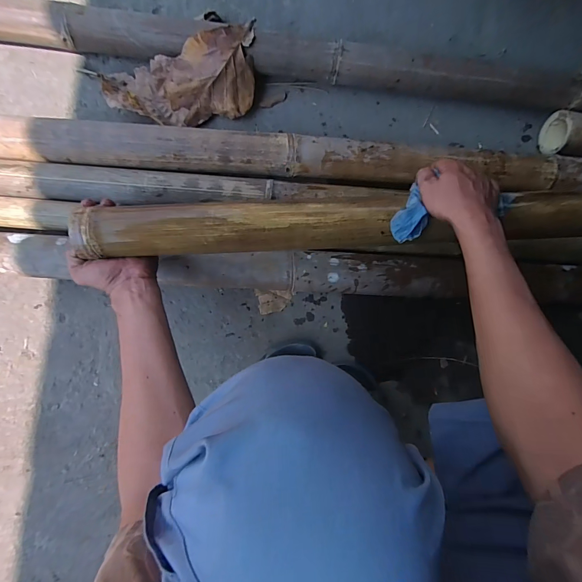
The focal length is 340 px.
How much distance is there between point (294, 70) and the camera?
0.630 m

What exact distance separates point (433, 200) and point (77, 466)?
0.741m

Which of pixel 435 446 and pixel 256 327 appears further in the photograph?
pixel 256 327

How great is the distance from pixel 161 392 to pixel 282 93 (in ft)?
1.955

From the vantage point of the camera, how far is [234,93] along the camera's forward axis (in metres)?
0.623

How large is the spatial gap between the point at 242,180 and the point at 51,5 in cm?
42.8

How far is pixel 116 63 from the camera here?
0.647 m

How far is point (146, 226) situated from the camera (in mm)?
448

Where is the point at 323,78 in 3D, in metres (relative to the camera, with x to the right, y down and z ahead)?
(0.062, -0.401, 0.639)

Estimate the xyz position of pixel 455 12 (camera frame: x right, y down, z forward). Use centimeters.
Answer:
(35.8, -60.6, 73.6)

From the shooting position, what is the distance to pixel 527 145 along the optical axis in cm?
73.2

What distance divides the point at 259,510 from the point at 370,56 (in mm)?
724

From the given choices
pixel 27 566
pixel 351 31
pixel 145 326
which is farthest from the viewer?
pixel 351 31

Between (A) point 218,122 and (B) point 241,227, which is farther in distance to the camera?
(A) point 218,122

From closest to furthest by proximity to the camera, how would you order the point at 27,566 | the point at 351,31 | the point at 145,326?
the point at 145,326 < the point at 27,566 < the point at 351,31

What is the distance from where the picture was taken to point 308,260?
58.0 centimetres

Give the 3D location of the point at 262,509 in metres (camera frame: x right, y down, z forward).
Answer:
(-0.012, 0.089, 0.138)

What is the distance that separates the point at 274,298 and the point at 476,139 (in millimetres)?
546

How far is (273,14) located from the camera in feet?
2.284

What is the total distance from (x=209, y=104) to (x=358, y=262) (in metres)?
0.401

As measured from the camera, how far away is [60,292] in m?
0.610

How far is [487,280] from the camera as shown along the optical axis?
14.68 inches

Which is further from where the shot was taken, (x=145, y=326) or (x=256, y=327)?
(x=256, y=327)
